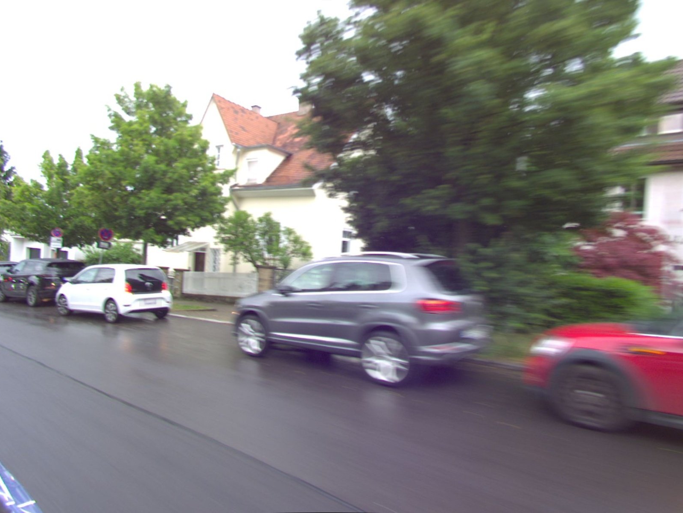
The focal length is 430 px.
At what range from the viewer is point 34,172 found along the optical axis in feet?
65.7

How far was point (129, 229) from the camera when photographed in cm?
1557

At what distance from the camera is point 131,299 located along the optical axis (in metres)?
10.7

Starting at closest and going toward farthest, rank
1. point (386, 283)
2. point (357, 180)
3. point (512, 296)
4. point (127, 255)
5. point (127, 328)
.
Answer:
point (386, 283), point (512, 296), point (357, 180), point (127, 328), point (127, 255)

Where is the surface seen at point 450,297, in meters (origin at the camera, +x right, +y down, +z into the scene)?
(1.30, 0.48, 5.14)

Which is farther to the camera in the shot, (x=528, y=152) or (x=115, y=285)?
(x=115, y=285)

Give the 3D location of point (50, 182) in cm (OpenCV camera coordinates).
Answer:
(-1396, -343, 1999)

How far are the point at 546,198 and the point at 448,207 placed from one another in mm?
1606

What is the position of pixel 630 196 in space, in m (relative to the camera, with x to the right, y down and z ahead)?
(5.15, -1.04, 7.74)

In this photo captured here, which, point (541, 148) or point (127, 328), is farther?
point (127, 328)

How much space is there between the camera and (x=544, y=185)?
631cm

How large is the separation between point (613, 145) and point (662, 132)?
3.34ft

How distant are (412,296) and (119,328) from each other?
822 centimetres

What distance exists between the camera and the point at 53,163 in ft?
64.9

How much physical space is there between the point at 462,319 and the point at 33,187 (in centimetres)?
2110

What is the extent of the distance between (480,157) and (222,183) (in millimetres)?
11764

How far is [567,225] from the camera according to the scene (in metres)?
7.67

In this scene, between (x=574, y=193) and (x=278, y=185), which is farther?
(x=278, y=185)

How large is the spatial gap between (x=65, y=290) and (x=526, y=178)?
39.2ft

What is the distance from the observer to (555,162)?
7.60 m

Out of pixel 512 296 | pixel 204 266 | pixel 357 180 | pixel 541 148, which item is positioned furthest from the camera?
pixel 204 266

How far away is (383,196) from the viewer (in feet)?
27.0

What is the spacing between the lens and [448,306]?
5.08m
